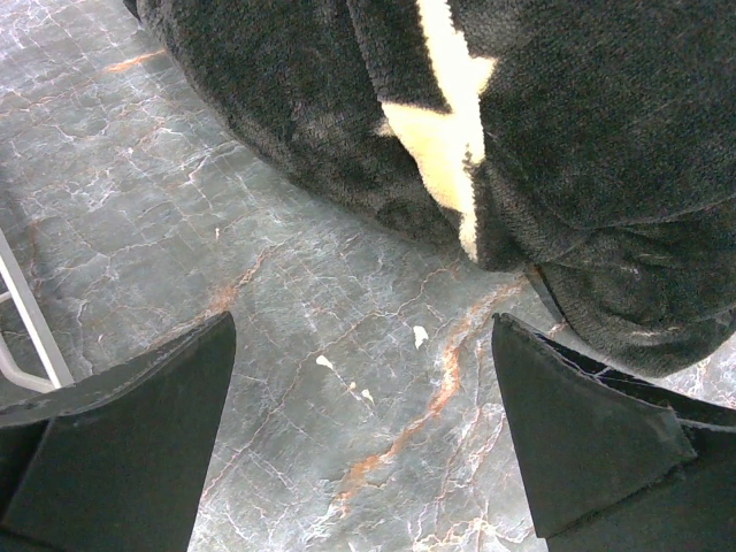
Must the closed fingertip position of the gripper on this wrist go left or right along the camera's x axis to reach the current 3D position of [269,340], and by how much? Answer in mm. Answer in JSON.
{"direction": "left", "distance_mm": 43}

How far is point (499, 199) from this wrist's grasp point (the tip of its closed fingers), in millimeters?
60

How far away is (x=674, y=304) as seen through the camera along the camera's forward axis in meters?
0.196

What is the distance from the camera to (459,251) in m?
0.237

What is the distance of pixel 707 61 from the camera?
0.107 metres

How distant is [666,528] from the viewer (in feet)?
0.223

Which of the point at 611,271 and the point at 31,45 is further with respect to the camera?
the point at 31,45

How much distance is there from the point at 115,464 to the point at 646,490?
88 mm

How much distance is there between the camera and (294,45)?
0.132 m

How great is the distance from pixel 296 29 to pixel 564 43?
0.074 m

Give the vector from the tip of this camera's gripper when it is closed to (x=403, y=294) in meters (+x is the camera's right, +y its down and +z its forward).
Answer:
(0.019, -0.008, 0.073)

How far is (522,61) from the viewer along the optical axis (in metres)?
0.112

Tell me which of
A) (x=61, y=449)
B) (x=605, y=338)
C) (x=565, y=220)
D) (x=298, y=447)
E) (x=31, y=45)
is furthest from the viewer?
(x=31, y=45)

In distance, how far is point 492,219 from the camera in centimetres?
13.6

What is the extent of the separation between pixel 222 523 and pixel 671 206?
194 mm

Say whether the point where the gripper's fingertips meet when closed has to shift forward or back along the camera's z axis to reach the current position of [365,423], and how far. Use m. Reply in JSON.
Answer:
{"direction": "forward", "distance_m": 0.044}

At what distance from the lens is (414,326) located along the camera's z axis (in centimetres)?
21.6

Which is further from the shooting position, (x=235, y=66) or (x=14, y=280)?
(x=14, y=280)

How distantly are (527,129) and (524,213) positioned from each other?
30 mm

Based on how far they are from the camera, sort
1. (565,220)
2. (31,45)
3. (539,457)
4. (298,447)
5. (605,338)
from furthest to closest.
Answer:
(31,45)
(605,338)
(298,447)
(565,220)
(539,457)

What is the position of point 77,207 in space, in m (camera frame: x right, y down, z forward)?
(-0.145, -0.035, 0.222)

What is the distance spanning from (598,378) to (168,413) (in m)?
0.092

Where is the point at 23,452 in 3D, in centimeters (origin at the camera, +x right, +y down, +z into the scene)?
(-4.4, 2.2, 5.7)

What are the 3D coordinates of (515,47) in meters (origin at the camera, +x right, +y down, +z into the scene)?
(0.037, -0.057, 0.110)

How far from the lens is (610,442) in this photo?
78 millimetres

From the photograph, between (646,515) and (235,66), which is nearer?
(646,515)

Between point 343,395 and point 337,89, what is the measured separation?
12.6 centimetres
